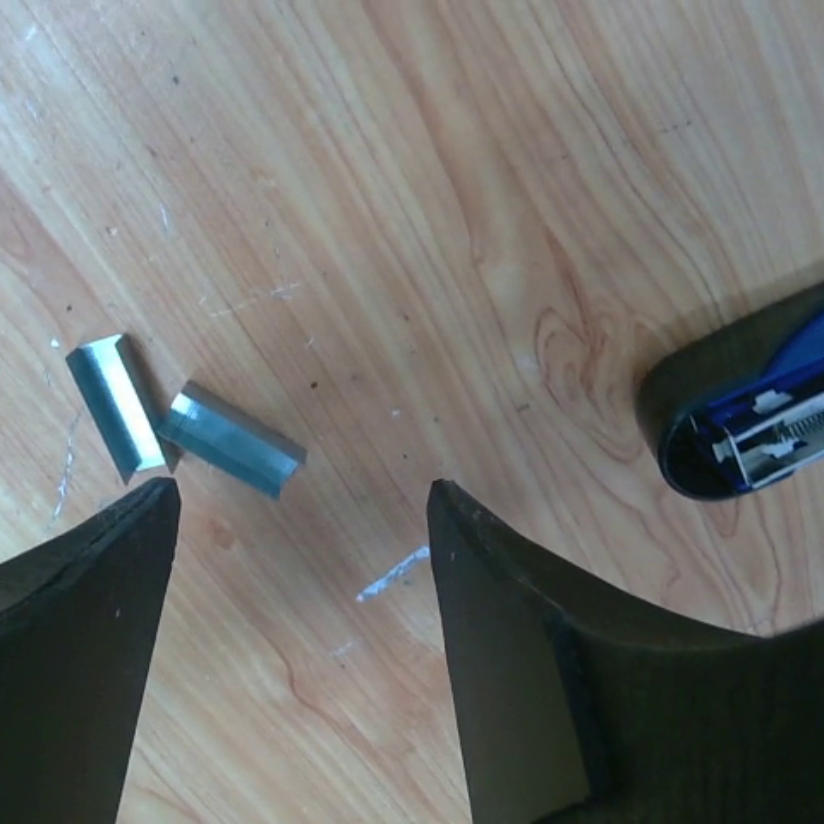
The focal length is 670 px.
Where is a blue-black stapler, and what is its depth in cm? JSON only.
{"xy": [778, 390], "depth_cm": 13.1}
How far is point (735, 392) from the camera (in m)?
0.131
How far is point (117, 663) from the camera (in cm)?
10.8
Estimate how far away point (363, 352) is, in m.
0.155
